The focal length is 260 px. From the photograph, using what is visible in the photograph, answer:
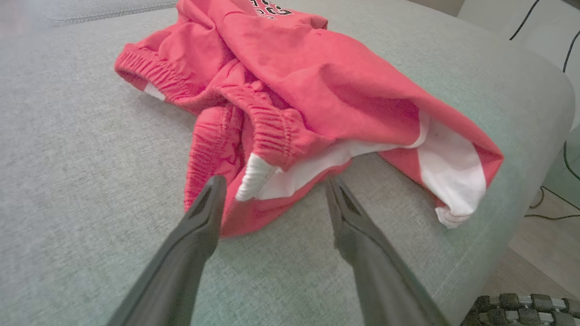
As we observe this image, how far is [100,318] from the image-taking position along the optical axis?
0.332 ft

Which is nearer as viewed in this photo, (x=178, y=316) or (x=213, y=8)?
(x=178, y=316)

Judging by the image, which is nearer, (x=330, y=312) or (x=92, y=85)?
(x=330, y=312)

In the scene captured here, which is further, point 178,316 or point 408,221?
point 408,221

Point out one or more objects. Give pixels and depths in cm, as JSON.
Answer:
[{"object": "waistband", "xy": [267, 119], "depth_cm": 10.9}]

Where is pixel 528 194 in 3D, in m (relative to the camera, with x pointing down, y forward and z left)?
(0.025, 0.206, -0.190)

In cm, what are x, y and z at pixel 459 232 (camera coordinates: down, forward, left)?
(4.5, 16.8, -11.0)

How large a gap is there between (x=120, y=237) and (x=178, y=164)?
0.167 ft

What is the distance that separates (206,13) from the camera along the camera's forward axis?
0.193m

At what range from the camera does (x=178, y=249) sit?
67 mm

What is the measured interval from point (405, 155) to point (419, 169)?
13 mm

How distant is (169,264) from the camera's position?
6.3 centimetres

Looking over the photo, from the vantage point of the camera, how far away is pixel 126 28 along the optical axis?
0.889ft

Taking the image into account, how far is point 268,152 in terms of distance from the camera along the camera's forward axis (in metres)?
0.101

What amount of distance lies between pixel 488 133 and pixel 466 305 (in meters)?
0.157

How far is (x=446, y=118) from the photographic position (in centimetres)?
14.8

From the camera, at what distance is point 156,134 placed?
0.165m

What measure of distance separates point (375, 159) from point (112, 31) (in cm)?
30.2
